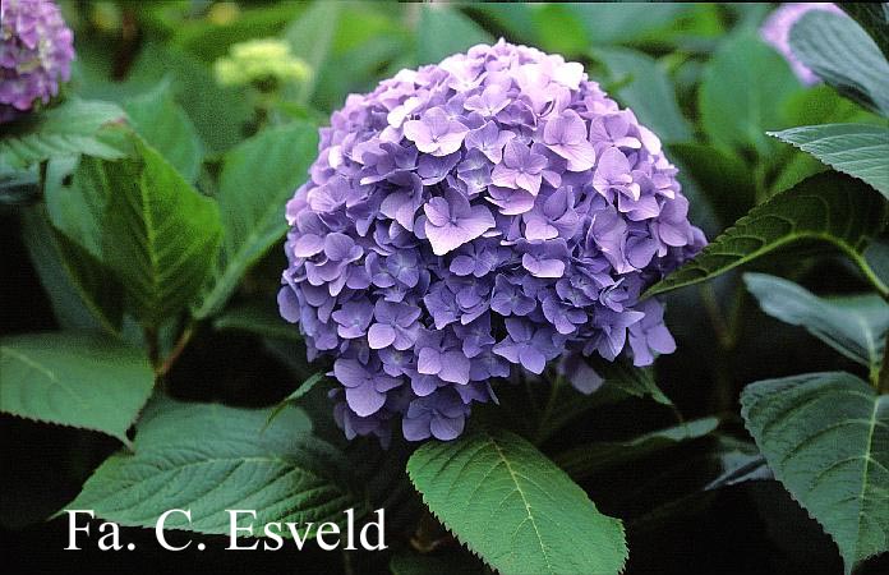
From the camera's point of view, how much farther is the spot at x=737, y=95 than the spot at x=474, y=299? (in mm)
333
The spot at x=501, y=274 from the green leaf seen at x=221, y=472, distance? (in mm)
166
So how far away from us is the green leaf seen at x=221, y=472 in this picture? (in mm)
718
